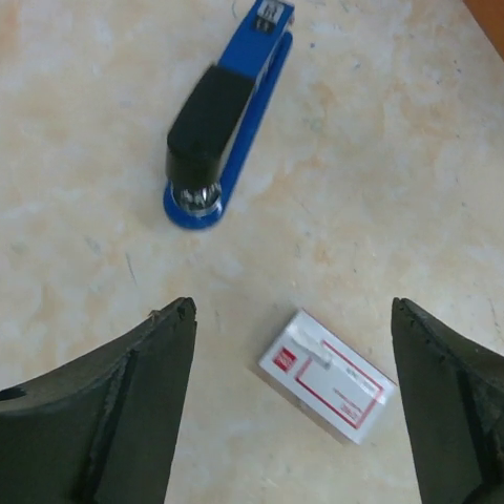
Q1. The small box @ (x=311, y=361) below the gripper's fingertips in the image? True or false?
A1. true

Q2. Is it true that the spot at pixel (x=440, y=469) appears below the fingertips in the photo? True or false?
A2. true

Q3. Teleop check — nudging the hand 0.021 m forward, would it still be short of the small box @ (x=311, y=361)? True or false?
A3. true

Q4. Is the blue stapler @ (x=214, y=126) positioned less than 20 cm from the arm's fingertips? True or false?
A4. true

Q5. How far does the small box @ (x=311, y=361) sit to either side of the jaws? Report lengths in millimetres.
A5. 10 mm to the right

